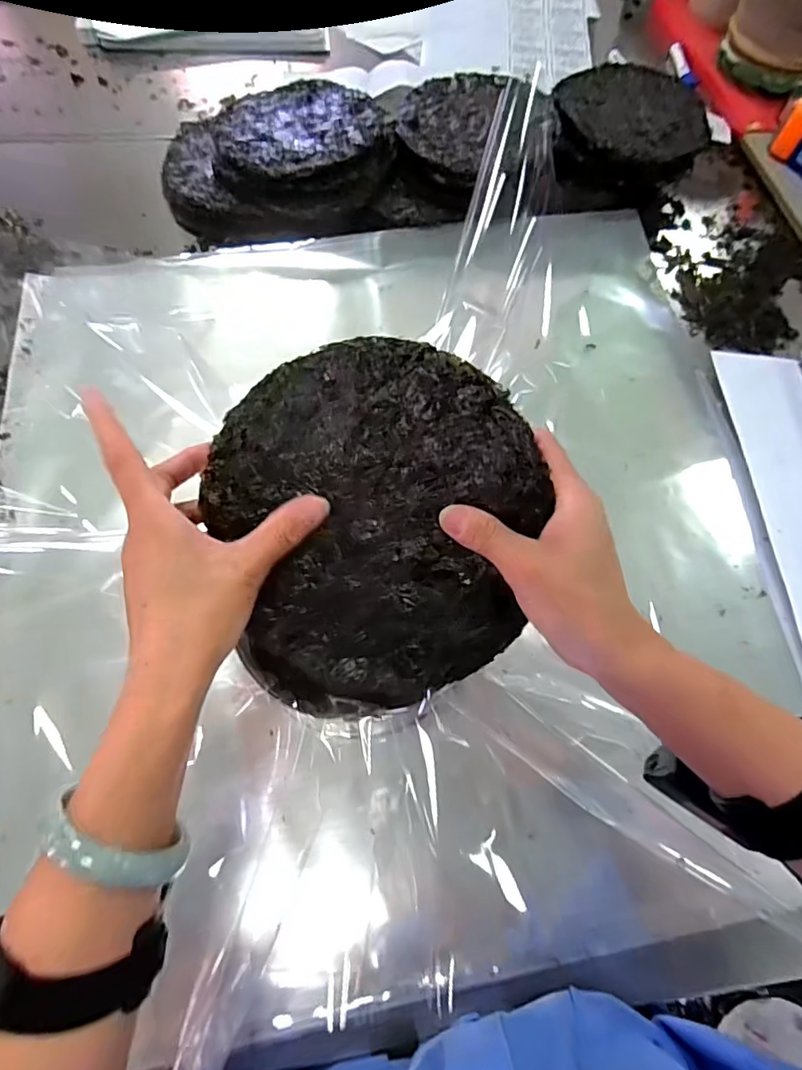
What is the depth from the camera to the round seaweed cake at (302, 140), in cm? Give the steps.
Edges: (213, 147), (396, 148)
Physical size across the line of sight ≈ 22.1 cm
Apparent size = √((396 − 213)² + (148 − 147)²) = 183 px
Focal length ≈ 550 px
Depth = focal length × physical size / apparent size = 550 × 22.1 / 183 = 66.4 cm
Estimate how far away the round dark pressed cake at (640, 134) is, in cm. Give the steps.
Edges: (557, 138), (711, 139)
Physical size across the line of sight ≈ 20.1 cm
Apparent size = √((711 − 557)² + (139 − 138)²) = 154 px
Depth = focal length × physical size / apparent size = 550 × 20.1 / 154 = 71.8 cm
